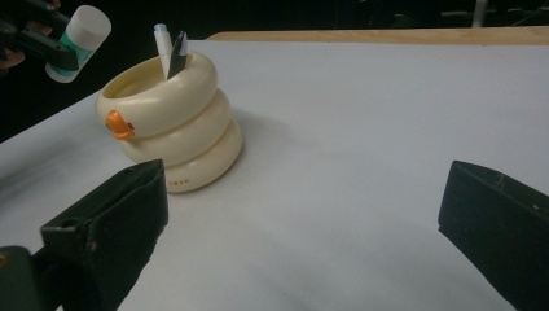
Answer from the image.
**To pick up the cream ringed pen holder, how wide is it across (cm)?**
The cream ringed pen holder: about 9.2 centimeters.

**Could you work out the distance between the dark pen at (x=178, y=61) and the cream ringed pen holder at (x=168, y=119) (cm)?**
approx 4.4 centimeters

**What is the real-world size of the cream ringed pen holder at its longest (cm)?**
Looks like 12.8 centimeters.

